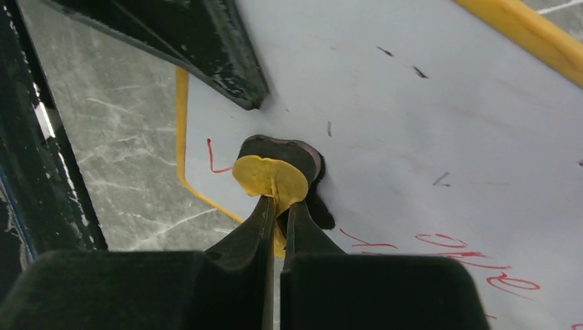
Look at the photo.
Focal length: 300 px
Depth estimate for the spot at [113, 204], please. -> 0.263 m
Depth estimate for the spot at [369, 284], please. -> 0.031 m
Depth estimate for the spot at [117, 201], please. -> 0.262 m
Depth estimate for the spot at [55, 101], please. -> 0.254 m
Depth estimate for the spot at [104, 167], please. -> 0.258 m
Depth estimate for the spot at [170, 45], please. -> 0.103 m
